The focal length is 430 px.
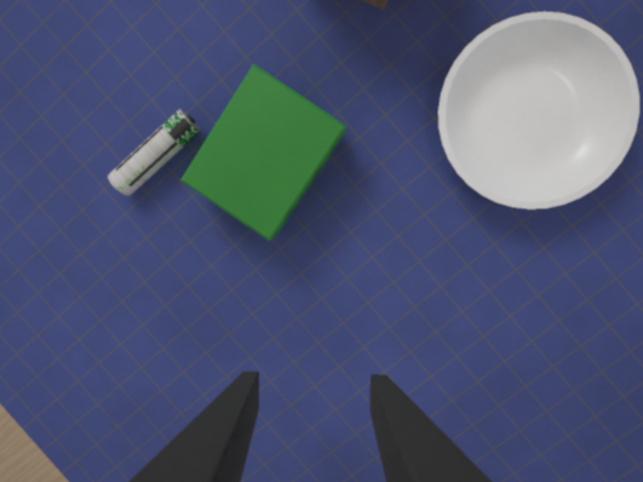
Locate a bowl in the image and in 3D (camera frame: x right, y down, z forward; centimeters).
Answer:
(539, 110), at (10.3, -6.2, 20.7)

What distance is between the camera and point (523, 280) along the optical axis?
8.72 inches

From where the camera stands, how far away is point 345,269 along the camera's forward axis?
0.223 metres

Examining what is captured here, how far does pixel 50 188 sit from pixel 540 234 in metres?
0.255

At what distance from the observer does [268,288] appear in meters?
0.225

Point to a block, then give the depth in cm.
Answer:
[263, 153], 18.9 cm

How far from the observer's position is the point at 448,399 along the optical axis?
230mm

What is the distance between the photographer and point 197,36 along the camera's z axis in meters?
0.209

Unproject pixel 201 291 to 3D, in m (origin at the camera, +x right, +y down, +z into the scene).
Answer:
(-0.064, 0.027, 0.226)

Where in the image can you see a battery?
[154,153]

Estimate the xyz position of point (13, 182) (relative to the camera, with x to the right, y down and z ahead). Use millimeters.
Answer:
(-166, -32, 220)

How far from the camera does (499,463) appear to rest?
0.234 m

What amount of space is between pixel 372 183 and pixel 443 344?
9.1cm

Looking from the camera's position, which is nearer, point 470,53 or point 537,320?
point 470,53

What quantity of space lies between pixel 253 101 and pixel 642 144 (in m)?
0.186

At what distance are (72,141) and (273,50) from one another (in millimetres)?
116

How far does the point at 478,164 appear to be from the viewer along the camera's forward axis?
0.208m

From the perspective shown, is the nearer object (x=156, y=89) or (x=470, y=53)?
(x=470, y=53)

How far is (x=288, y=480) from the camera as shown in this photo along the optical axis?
23.8 centimetres
